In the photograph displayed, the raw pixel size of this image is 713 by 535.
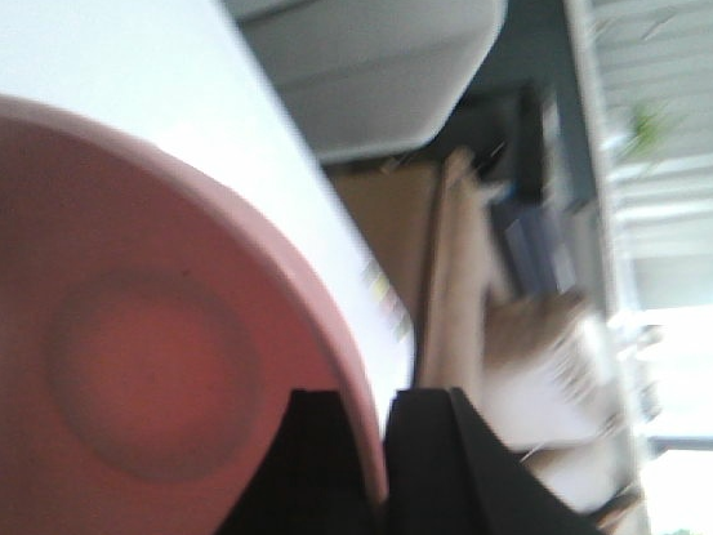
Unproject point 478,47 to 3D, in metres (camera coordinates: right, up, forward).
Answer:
(0.186, 0.335, 0.965)

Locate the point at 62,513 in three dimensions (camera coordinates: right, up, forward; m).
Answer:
(-0.075, -0.063, 0.165)

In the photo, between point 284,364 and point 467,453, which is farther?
point 284,364

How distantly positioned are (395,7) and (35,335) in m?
0.88

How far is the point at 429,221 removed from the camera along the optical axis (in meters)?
1.44

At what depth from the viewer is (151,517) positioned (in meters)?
0.17

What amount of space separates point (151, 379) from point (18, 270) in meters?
0.04

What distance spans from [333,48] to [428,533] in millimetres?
965

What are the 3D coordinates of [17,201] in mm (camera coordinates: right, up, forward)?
(-72, 14, 138)

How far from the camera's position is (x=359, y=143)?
3.283 feet

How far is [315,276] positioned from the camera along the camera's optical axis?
0.377 ft

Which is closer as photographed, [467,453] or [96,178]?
[467,453]

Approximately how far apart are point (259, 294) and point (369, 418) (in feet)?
0.20

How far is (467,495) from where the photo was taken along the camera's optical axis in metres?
0.09

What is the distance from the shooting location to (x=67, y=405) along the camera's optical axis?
0.17 metres

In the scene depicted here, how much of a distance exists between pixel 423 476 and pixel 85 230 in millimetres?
100

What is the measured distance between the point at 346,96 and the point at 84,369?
2.883 ft

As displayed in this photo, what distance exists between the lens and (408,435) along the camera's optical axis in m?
0.10

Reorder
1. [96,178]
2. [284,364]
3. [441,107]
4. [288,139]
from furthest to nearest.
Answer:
[441,107] → [288,139] → [284,364] → [96,178]

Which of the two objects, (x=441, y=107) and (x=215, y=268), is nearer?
(x=215, y=268)

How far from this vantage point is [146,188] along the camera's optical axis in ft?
0.45

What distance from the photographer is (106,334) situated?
16.6 cm

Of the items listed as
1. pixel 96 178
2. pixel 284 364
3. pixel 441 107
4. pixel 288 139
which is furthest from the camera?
pixel 441 107
